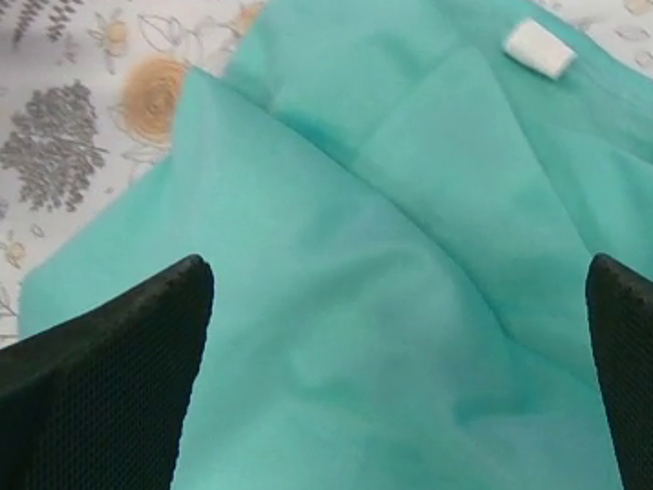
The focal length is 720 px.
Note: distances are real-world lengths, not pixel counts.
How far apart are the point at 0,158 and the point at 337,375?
21.8 cm

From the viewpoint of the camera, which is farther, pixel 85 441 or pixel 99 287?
pixel 99 287

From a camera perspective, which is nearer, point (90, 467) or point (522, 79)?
point (90, 467)

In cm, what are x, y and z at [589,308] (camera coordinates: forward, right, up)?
(14.3, 5.4, -1.3)

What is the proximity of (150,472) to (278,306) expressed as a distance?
129mm

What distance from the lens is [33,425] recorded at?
8.4 cm

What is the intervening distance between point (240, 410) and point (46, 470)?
0.632 ft

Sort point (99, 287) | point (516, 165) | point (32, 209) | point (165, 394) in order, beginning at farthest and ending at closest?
point (32, 209) → point (99, 287) → point (516, 165) → point (165, 394)

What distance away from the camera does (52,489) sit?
0.294 ft

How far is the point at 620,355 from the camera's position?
122mm

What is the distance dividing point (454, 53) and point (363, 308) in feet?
0.330

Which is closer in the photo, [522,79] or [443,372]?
[443,372]

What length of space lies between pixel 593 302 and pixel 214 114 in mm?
178

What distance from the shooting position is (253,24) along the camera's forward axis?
1.014 ft

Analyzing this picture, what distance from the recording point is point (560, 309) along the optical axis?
0.247 metres

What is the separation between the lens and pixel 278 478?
0.271 metres

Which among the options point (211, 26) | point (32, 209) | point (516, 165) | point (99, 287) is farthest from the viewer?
point (32, 209)

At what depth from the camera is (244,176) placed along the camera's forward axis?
0.858ft

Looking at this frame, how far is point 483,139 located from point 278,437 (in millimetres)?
133

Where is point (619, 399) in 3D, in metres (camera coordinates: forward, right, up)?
(0.124, 0.051, -0.027)

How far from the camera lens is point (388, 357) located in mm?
227

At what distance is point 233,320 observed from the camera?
25.9 centimetres

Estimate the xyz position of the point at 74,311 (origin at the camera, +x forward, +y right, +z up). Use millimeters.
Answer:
(292, -97, -25)
